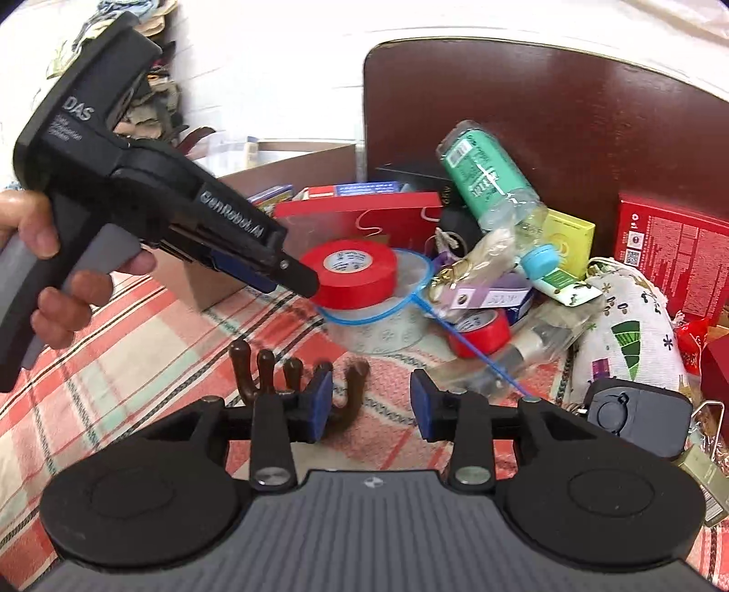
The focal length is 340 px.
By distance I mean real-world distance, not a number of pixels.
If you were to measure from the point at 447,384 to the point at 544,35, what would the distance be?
346 mm

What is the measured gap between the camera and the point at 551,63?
0.237m

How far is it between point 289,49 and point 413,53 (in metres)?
0.212

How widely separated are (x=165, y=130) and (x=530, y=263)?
70.7 cm

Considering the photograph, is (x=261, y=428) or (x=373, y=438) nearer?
(x=261, y=428)

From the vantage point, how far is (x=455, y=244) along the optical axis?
1.031ft

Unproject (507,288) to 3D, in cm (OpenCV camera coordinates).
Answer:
(10.1, -0.6, 24.5)

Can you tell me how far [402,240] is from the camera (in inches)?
11.82

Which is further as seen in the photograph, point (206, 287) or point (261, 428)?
point (206, 287)

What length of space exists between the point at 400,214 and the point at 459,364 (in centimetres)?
12.9

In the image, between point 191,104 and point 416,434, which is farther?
point 191,104

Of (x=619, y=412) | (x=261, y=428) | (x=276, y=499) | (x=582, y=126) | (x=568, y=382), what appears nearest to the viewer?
(x=276, y=499)

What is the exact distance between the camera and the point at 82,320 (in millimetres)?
122

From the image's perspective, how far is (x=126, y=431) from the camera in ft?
0.612

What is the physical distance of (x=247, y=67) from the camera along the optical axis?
0.451m

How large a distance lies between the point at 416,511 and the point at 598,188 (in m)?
0.338

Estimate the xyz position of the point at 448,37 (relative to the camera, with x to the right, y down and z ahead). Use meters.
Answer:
(0.079, -0.276, 0.281)

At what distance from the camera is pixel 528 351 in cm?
21.9

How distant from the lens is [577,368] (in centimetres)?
21.2

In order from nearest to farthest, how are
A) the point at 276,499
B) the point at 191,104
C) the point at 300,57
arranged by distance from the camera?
1. the point at 276,499
2. the point at 300,57
3. the point at 191,104

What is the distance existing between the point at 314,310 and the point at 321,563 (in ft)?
0.896

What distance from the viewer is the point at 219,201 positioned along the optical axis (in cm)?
12.6

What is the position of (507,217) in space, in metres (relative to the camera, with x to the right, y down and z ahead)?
(0.103, -0.060, 0.245)
